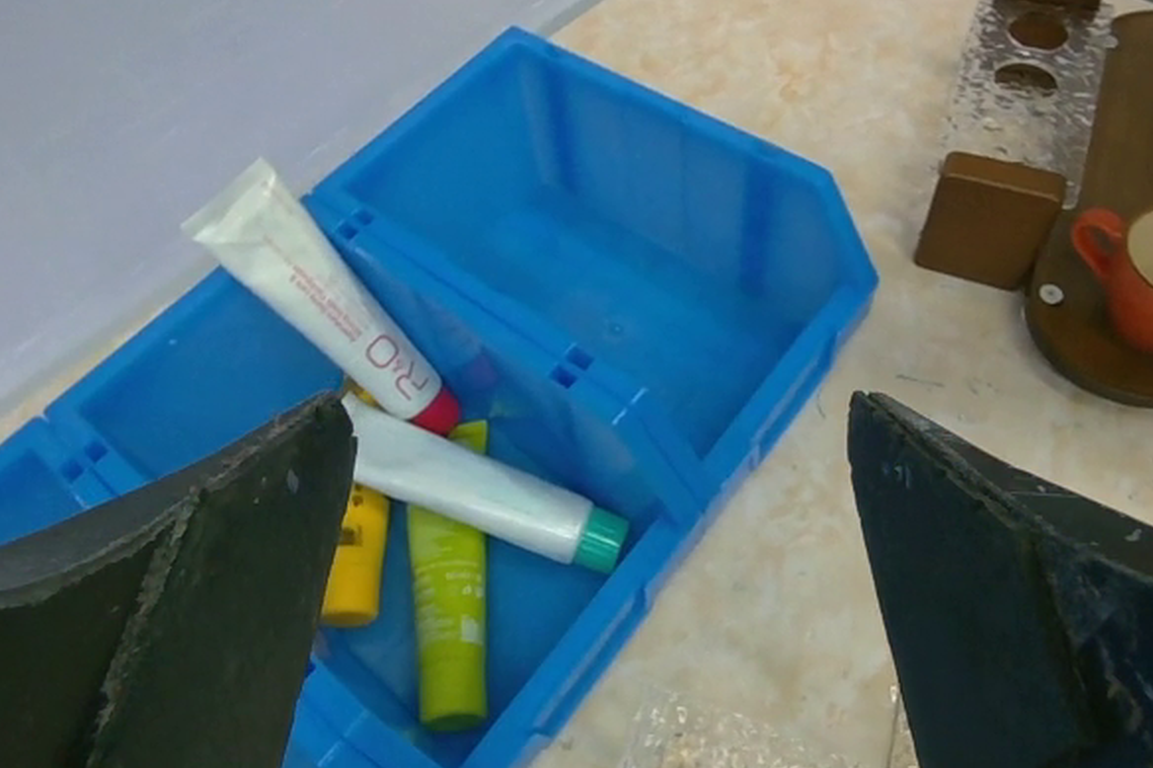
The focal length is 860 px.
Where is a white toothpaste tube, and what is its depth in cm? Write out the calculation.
Position in the image: (255, 230)
Opposite edges: (221, 192), (454, 425)
Apparent span = sqrt((454 - 221)**2 + (425 - 192)**2) = 330 px
Real span ~ 15.9 cm
Distance from the camera = focal length * real span / apparent span = 860 * 15.9 / 330 = 41.4 cm
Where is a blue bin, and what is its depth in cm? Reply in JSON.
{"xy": [28, 486], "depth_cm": 35.8}
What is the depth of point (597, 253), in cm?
52.1
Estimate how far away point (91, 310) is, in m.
0.54
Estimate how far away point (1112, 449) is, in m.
0.42
